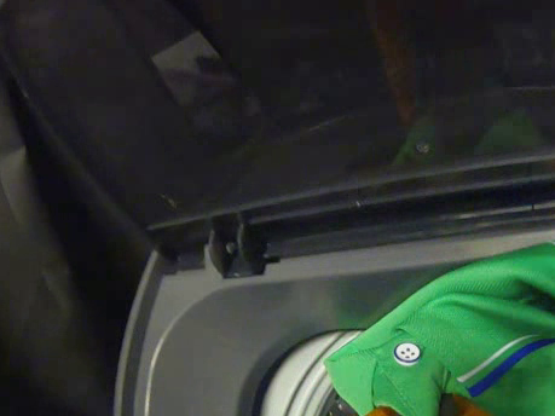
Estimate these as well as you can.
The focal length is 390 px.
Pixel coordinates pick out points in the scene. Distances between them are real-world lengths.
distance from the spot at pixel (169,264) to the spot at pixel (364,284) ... 0.129 m.
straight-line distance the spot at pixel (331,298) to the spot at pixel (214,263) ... 0.070 m.
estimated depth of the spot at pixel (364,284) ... 0.190 m.
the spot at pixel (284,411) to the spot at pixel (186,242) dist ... 0.141 m.
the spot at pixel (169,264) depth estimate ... 0.247 m.
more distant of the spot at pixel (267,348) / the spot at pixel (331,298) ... The spot at pixel (267,348).
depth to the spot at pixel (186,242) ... 0.242 m.
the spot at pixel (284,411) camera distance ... 0.230 m.
